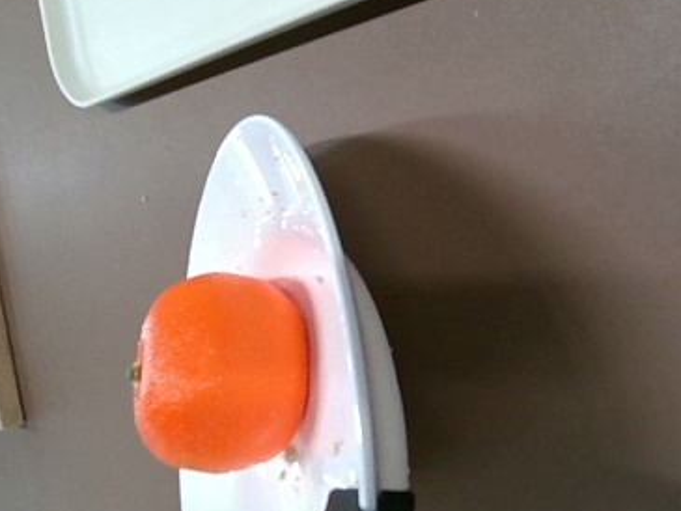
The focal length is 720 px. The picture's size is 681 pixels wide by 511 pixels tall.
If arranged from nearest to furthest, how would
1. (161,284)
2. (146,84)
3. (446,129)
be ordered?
(446,129)
(146,84)
(161,284)

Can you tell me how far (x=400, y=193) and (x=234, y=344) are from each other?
0.238 ft

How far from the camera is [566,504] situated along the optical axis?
20.9 centimetres

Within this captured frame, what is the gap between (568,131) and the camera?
0.190 metres

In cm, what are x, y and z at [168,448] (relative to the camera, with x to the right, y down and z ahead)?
(-5.2, 5.9, 22.6)

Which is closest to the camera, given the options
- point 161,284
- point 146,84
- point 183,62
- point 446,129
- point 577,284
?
point 577,284

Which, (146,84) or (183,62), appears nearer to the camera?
(183,62)

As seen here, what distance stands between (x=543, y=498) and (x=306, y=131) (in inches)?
6.00

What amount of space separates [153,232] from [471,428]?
20.2cm

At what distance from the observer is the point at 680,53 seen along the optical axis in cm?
16.5

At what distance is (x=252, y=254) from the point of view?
0.862 ft

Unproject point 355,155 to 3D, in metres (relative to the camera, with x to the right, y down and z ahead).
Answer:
(0.006, -0.035, 0.253)

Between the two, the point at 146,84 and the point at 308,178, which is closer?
the point at 308,178

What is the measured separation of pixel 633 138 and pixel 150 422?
16.2 cm

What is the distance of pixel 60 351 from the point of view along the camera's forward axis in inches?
19.01

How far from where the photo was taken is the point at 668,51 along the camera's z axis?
16.7 cm

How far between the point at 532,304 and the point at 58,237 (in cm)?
33.5

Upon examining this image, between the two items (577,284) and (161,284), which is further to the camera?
(161,284)

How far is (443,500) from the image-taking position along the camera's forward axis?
0.812ft

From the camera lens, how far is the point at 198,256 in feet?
0.967

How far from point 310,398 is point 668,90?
138 mm

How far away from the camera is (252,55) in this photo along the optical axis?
289 mm

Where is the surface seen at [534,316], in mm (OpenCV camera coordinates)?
(57, 18, 208)
